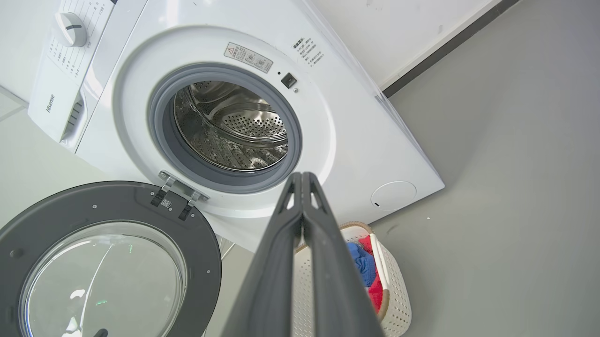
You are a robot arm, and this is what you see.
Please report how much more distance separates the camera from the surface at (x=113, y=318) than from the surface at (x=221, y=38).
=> Roughly 8.8 cm.
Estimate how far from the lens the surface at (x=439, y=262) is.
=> Roughly 51.6 cm.
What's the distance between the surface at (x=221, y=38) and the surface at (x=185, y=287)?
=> Roughly 56.4 cm.
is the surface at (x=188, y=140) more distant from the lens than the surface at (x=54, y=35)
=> Yes.
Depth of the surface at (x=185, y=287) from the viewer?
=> Roughly 56.2 cm.
